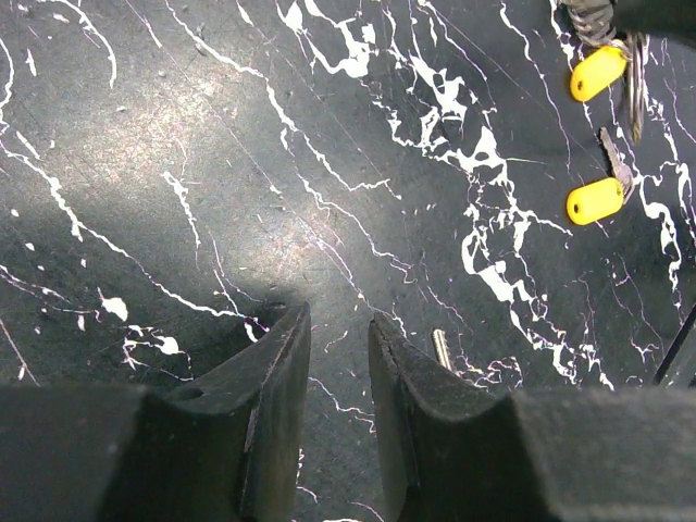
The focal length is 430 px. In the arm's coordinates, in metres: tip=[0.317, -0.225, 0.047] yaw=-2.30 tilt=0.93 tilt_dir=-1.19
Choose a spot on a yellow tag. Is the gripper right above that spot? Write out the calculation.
Yellow tag: at (603, 67)
Going straight down, the gripper lands at: (300, 306)
Error right in the image ≈ 0.186 m
Error up in the image ≈ 0.127 m
Image right, in the arm's axes = (cos(yaw), sin(yaw)) = (cos(-2.30), sin(-2.30)) = (-0.666, -0.746)
Image up, in the arm's axes = (-sin(yaw), cos(yaw)) = (0.746, -0.666)
Move = error right × image right + error up × image up = 0.186 × (-0.666, -0.746) + 0.127 × (0.746, -0.666) = (-0.029, -0.223) m
Target = tip + move = (0.317, -0.225) + (-0.029, -0.223) = (0.288, -0.448) m
Length of the move = √((-0.029)² + (-0.223)²) = 0.225 m
Lined up (within 0.02 m)? 0.225 ≥ 0.02, so no
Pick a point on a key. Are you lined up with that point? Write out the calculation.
Key: at (622, 171)
Going straight down, the gripper lands at: (300, 306)
Error right in the image ≈ 0.226 m
Error up in the image ≈ 0.071 m
Image right, in the arm's axes = (cos(yaw), sin(yaw)) = (cos(-2.30), sin(-2.30)) = (-0.666, -0.746)
Image up, in the arm's axes = (-sin(yaw), cos(yaw)) = (0.746, -0.666)
Move = error right × image right + error up × image up = 0.226 × (-0.666, -0.746) + 0.071 × (0.746, -0.666) = (-0.098, -0.216) m
Target = tip + move = (0.317, -0.225) + (-0.098, -0.216) = (0.219, -0.441) m
Length of the move = √((-0.098)² + (-0.216)²) = 0.237 m
Lined up (within 0.02 m)? 0.237 ≥ 0.02, so no
